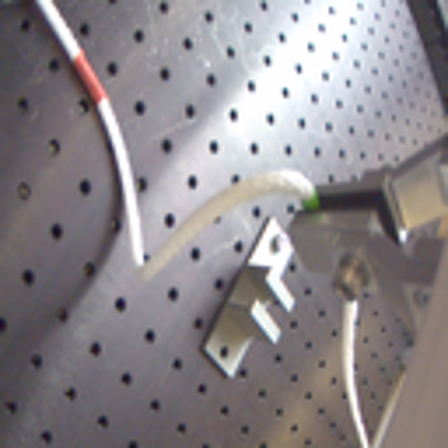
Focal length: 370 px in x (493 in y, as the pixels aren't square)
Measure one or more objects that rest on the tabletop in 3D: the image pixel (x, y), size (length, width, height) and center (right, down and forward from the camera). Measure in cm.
1. silver metal bracket: [243, 320]; [8.8, 3.2, 2.9]; [2.6, 4.0, 25.3] cm

